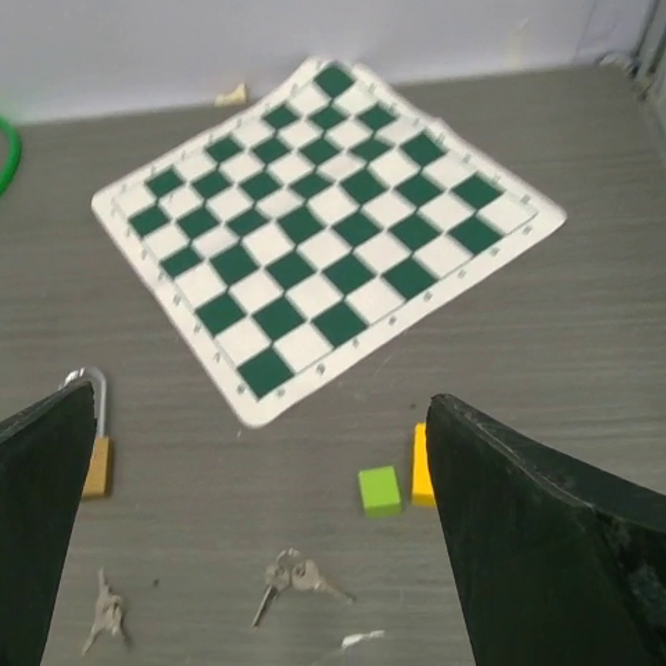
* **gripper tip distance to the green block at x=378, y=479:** 27 centimeters
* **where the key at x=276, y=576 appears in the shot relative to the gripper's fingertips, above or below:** below
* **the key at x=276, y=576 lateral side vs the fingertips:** right
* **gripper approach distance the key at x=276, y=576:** 5 centimeters
